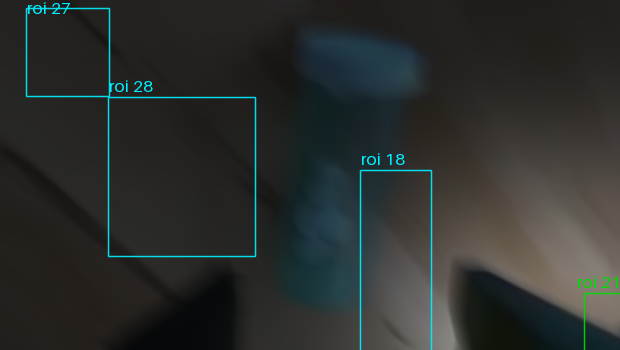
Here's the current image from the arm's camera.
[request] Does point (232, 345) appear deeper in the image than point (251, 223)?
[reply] no
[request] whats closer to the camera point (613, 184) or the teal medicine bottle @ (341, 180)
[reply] teal medicine bottle @ (341, 180)
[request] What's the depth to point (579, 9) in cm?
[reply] 16.3
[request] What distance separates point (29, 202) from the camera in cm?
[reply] 14.3
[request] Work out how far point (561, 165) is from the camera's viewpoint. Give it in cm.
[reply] 18.2
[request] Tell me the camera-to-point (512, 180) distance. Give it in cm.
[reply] 18.0
